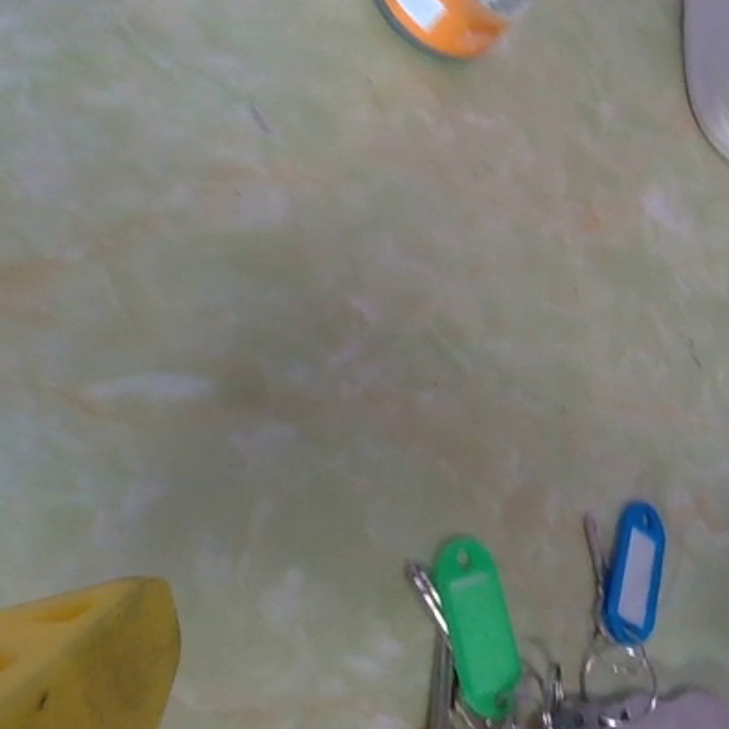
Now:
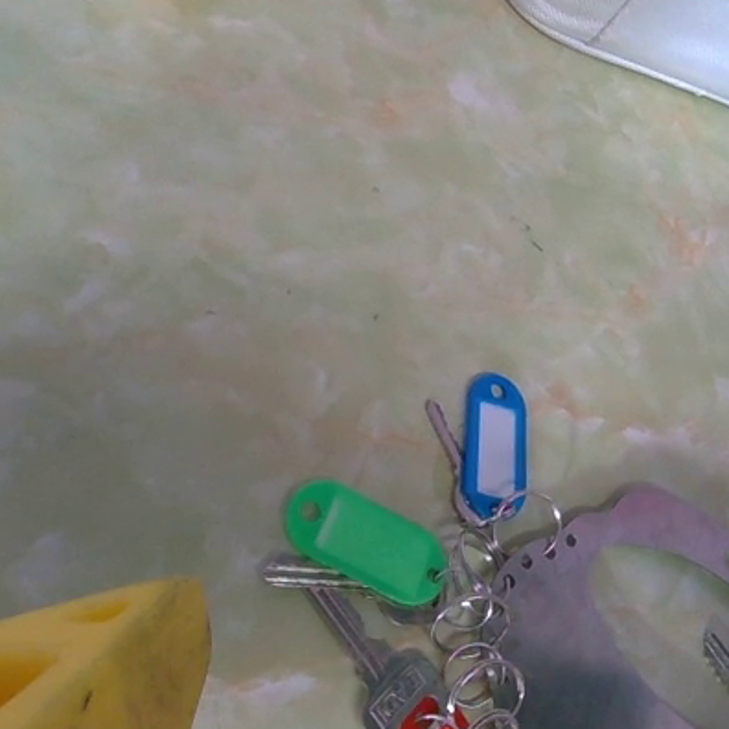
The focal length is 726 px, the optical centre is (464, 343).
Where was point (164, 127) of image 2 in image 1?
[418, 209]
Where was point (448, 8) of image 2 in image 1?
[649, 125]
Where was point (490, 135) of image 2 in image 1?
[670, 250]
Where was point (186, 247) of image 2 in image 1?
[424, 322]
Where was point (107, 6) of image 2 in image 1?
[386, 92]
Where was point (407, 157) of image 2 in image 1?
[603, 262]
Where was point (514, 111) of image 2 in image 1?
[692, 230]
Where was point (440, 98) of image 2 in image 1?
[634, 210]
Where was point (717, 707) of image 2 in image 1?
out of view
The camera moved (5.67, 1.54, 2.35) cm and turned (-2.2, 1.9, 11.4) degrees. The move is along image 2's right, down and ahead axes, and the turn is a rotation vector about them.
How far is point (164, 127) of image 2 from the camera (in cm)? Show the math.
Match in image 1: (418, 209)
Lens distortion: small
Corrected for the turn = (418, 209) rotated by (2.2, -1.9, -11.4) degrees = (365, 194)
Shift in x = 365 − 164 = 201 px
Pixels from centre = 365 − 464 = -99 px
Depth = (focal length × move right − pixels from centre × move ahead) ÷ shift = (726 × 5.67 − (-99) × 2.35) ÷ 201 = (4116.42 − (-232.65)) ÷ 201 = 4349.07 ÷ 201 = 21.6 cm
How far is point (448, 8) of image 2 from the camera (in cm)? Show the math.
Match in image 1: (649, 125)
Lens distortion: small
Corrected for the turn = (649, 125) rotated by (2.2, -1.9, -11.4) degrees = (576, 66)
Shift in x = 576 − 448 = 128 px
Pixels from centre = 576 − 464 = 112 px
Depth = (focal length × move right − pixels from centre × move ahead) ÷ shift = (726 × 5.67 − 112 × 2.35) ÷ 128 = (4116.42 − 263.2) ÷ 128 = 3853.22 ÷ 128 = 30.1 cm
